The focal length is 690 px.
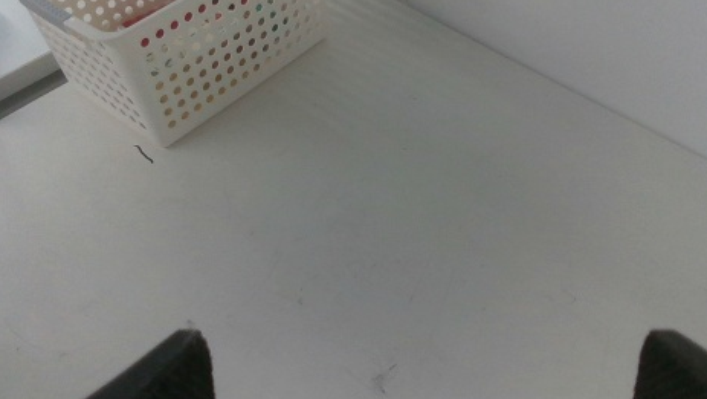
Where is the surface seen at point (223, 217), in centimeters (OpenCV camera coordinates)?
(-11.4, 1.6, 61.2)

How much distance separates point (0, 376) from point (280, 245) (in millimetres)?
228

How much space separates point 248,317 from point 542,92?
1.238 ft

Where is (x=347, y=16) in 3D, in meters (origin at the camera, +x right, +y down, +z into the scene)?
(-0.007, -0.213, 0.806)

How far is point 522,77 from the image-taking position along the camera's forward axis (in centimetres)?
72.0

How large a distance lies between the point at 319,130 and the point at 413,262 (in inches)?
7.17

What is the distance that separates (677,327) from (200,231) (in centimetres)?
39.3

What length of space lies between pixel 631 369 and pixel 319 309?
236 mm

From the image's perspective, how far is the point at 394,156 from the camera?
2.135ft

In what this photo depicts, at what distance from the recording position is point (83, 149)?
2.226 feet

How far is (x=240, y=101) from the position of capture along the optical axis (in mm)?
713

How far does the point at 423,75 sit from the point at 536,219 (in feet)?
0.716

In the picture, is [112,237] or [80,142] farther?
[80,142]

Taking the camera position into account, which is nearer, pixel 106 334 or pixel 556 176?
pixel 106 334

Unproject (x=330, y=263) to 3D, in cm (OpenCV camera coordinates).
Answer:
(-1.9, 5.3, 57.3)

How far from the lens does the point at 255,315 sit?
0.543 meters

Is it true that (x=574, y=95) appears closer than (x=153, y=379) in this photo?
No

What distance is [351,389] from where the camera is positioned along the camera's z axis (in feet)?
1.634

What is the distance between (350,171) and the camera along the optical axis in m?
0.641

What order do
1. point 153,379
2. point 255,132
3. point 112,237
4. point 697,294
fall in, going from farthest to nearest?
point 255,132
point 112,237
point 697,294
point 153,379

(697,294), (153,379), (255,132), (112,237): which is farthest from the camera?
(255,132)

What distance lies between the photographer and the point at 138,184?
0.644m

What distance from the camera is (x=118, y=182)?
2.121 ft
